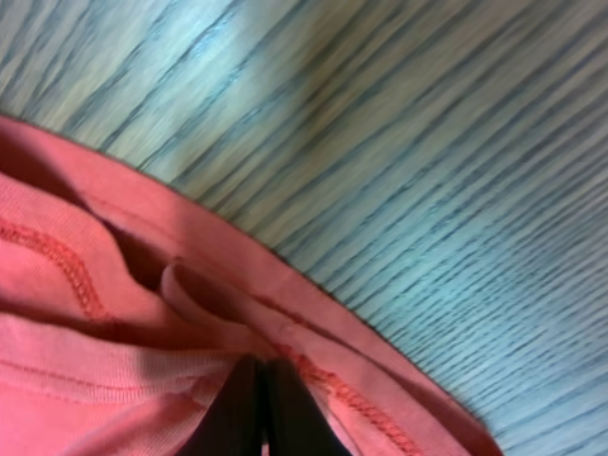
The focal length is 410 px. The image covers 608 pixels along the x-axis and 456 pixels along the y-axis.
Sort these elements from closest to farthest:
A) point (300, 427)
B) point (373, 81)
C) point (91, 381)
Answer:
point (300, 427)
point (373, 81)
point (91, 381)

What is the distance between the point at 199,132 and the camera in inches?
3.93

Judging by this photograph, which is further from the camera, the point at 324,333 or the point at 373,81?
the point at 324,333

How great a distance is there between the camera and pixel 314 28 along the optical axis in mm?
91

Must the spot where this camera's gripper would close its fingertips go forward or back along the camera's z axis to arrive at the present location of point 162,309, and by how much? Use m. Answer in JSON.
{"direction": "forward", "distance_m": 0.019}

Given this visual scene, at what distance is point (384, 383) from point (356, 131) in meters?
0.077

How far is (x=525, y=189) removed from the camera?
4.29 inches

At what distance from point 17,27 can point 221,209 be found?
0.064m

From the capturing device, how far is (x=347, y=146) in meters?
0.103

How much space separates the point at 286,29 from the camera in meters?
0.091

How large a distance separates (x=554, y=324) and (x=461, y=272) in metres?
0.034

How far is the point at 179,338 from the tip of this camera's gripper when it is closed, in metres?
0.035

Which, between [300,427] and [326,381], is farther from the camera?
[326,381]

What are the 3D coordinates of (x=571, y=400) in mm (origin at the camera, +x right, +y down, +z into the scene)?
(85, 55, 140)

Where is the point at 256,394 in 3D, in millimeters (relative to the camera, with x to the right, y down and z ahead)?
(-9, 30, 74)

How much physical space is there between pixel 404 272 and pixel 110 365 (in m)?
0.090

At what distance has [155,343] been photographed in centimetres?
11.8

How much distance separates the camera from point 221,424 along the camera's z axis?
61 millimetres

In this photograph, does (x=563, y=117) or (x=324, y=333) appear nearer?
(x=563, y=117)

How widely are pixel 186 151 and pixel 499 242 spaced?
86mm

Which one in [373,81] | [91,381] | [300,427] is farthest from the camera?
[91,381]

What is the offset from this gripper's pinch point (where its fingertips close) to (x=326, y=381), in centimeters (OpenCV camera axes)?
(1.6, 1.3, 3.3)

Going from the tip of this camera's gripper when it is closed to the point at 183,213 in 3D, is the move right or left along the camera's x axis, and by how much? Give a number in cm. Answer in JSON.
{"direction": "left", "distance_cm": 2.3}

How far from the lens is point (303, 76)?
0.313 ft

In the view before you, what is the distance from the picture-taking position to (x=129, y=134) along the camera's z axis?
0.099 meters

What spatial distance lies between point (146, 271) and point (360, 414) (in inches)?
3.16

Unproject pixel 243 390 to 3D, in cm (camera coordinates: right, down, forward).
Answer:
(-1.1, 2.9, 7.2)
